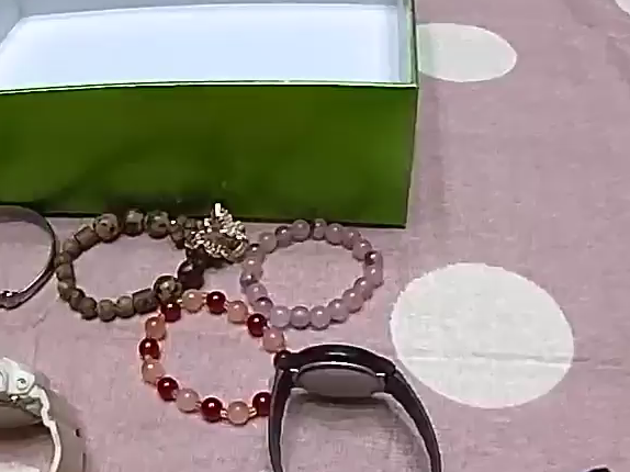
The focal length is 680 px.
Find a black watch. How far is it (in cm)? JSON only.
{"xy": [336, 372], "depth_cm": 22.8}
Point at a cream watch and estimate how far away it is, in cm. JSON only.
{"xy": [0, 393], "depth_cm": 20.9}
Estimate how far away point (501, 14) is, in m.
0.407
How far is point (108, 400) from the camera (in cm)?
24.5
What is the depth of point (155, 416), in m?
0.240
